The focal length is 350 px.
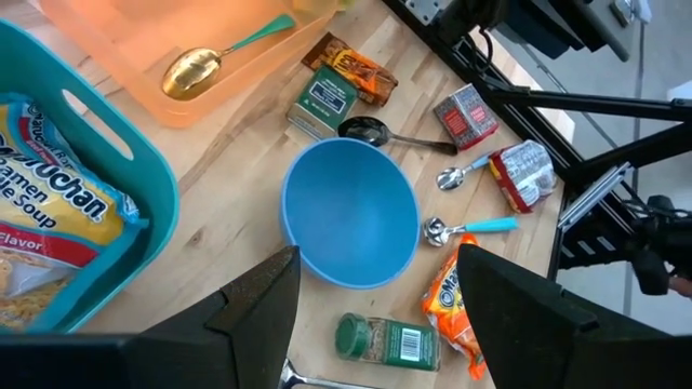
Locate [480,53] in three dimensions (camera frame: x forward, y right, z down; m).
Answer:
(0.632, 0.239, -0.262)

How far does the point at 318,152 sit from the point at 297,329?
0.17 m

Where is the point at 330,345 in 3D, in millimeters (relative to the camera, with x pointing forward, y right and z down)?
(355, -19, 150)

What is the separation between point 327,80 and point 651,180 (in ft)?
12.14

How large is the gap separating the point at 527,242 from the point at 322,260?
0.36m

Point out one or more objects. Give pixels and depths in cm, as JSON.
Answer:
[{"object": "Maruchan soup packet", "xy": [49, 243], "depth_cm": 23.3}, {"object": "blue bowl", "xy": [351, 215], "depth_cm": 40.3}]

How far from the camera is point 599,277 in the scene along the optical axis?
2214mm

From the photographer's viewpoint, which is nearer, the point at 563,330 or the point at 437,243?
the point at 563,330

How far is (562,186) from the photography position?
0.66 metres

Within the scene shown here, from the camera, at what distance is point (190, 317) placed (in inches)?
2.48

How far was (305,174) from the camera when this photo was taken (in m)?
0.35

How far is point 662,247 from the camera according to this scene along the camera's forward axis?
2.246 ft

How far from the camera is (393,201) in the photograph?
1.276 ft

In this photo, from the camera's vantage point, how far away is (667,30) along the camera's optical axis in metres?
4.46

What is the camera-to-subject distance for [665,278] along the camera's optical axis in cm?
66.2

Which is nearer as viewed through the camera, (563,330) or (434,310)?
(563,330)

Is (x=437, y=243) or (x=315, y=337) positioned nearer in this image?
(x=315, y=337)

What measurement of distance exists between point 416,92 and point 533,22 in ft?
4.73
